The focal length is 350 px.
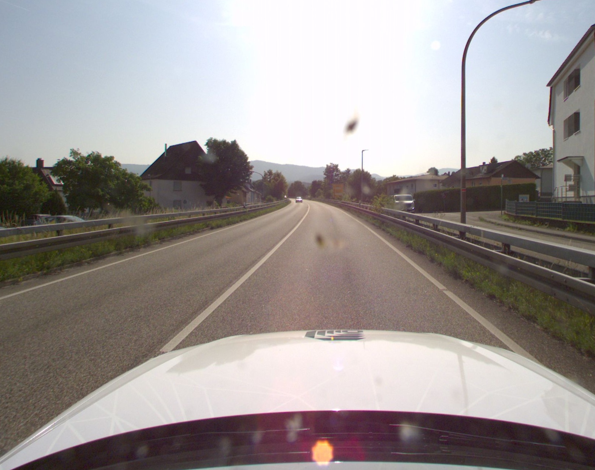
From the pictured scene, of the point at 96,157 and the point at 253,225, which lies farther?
the point at 96,157

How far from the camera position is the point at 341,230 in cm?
1561

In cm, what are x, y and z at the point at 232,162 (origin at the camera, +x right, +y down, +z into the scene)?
(-1027, -1156, 5736)

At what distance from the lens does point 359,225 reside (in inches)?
707

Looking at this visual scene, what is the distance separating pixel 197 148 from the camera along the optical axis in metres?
60.3

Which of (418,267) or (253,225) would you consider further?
(253,225)

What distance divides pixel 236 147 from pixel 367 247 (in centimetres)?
5092

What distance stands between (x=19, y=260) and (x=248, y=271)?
4800 millimetres

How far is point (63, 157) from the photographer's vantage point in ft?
81.4

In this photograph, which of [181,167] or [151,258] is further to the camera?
[181,167]

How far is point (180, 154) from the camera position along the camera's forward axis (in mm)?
58808

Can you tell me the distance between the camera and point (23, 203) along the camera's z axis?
134ft

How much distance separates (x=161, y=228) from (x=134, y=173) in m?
15.9

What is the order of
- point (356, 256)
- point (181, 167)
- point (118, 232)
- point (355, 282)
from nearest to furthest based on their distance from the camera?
point (355, 282) < point (356, 256) < point (118, 232) < point (181, 167)

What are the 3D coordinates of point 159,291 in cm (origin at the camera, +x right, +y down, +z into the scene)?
(-227, 90, 631)

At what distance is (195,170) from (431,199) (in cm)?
3825

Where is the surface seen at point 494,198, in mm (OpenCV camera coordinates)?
(22865, -4158, 39042)

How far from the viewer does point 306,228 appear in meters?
17.5

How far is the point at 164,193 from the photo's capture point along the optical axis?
5743cm

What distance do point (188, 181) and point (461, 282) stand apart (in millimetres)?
58368

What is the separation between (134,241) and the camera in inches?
461

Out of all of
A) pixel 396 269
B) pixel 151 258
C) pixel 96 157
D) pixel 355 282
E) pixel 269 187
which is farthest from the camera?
pixel 269 187

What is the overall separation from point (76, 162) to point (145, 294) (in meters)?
22.9
